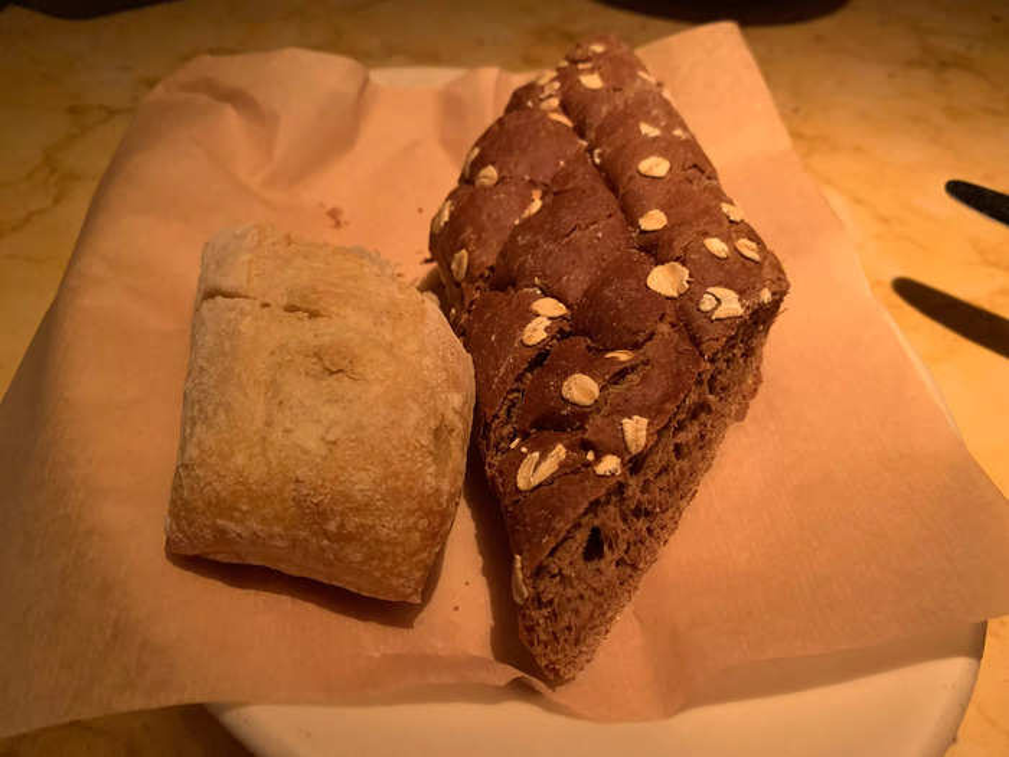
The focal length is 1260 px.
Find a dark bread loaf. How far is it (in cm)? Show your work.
Position in the image: (600, 332)
Edges: (574, 674), (604, 38)
Span in pixels = √((604 − 574)² + (674 − 38)²) = 637 px
True span ≈ 17.3 cm
Depth = focal length × true span / span in pixels = 1260 × 17.3 / 637 = 34.2 cm
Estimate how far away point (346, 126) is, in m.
0.454
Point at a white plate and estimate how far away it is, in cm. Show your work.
Position in the image: (734, 723)
Edges: (238, 734), (970, 688)
Span in pixels = √((970 − 238)² + (734 − 688)²) = 733 px
True span ≈ 17.3 cm
Depth = focal length × true span / span in pixels = 1260 × 17.3 / 733 = 29.7 cm
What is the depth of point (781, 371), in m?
0.381
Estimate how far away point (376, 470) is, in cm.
31.0
